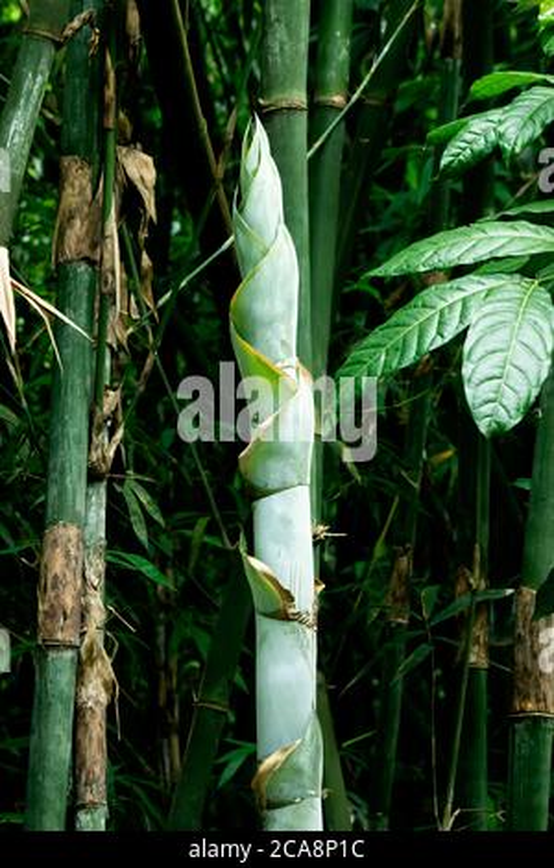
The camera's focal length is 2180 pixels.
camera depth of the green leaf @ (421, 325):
2.64 metres
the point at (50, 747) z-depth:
2.82 metres
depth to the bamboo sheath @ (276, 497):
2.53 metres
